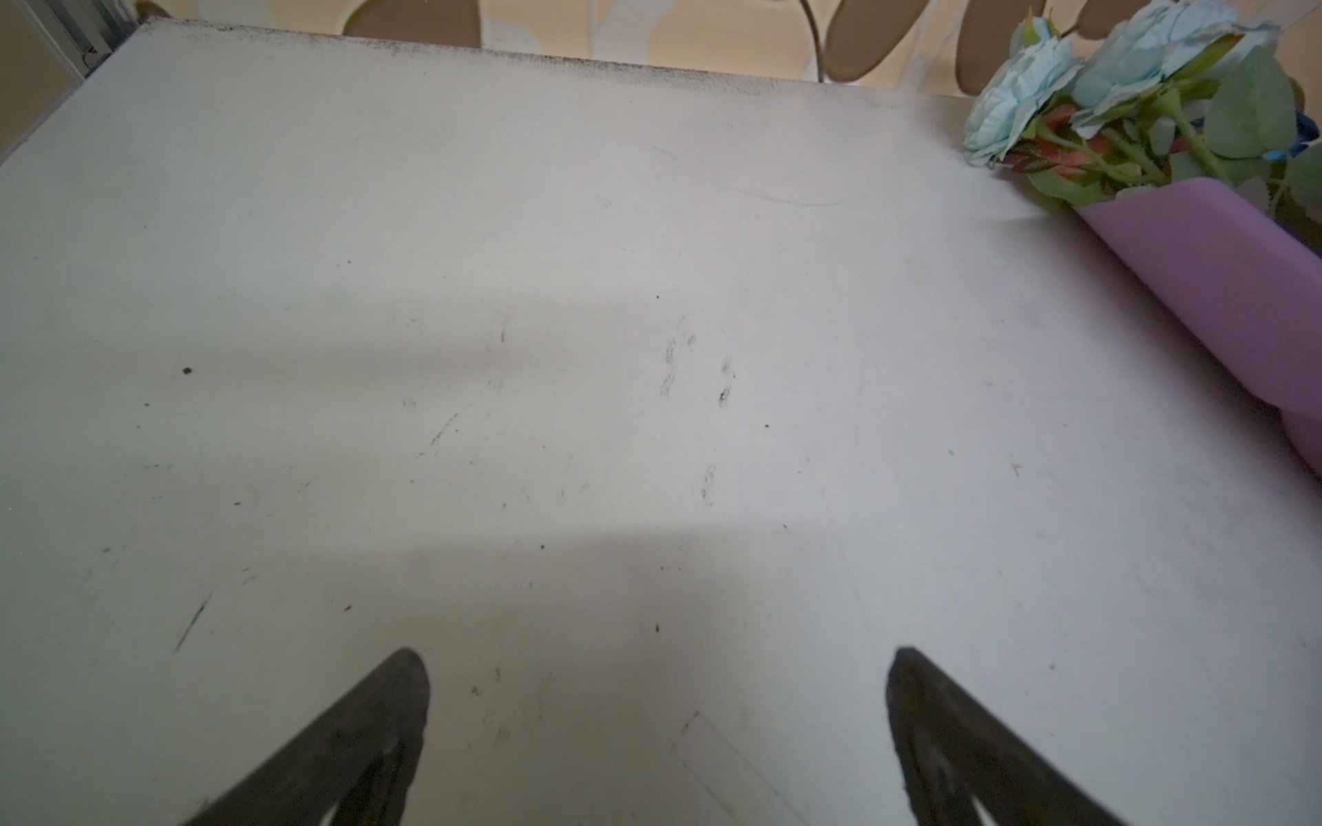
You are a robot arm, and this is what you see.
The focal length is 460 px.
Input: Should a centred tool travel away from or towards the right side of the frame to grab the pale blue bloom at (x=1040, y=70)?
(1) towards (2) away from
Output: 1
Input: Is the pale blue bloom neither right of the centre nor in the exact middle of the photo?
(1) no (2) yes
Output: 1
